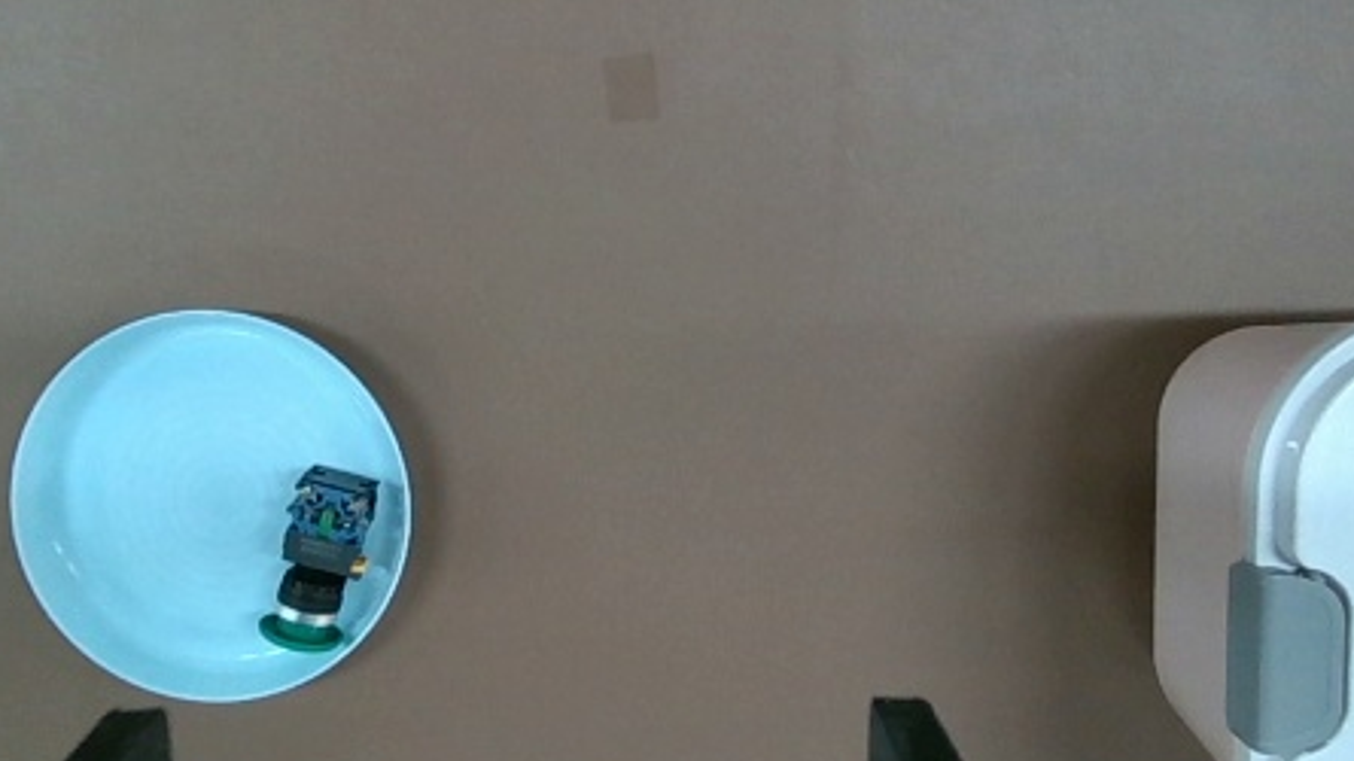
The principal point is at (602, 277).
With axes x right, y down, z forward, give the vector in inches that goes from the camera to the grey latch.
[9.1, 5.1, 15.7]
